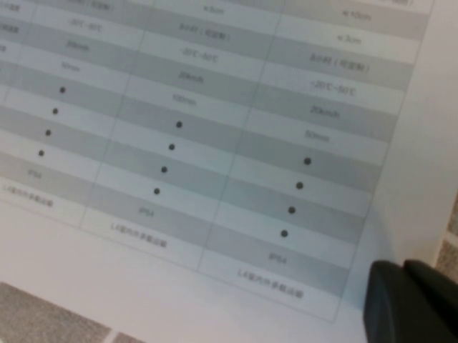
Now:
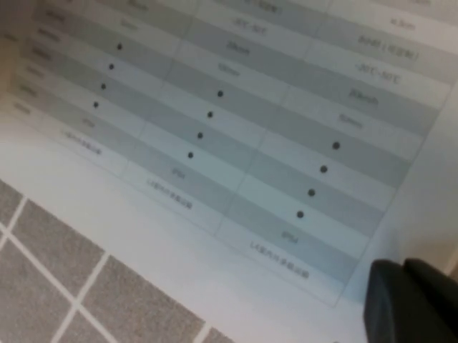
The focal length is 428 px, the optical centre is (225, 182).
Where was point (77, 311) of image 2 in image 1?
out of view
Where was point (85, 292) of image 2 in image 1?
out of view
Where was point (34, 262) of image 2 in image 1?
out of view
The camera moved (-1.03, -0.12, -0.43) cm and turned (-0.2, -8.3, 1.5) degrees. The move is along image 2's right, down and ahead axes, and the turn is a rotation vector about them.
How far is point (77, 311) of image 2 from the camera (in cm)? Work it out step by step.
Match in image 1: out of view, so can't triangulate
Depth ≈ 17.6 cm
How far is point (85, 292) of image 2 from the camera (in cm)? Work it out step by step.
Match in image 1: out of view, so can't triangulate
Depth ≈ 17.5 cm
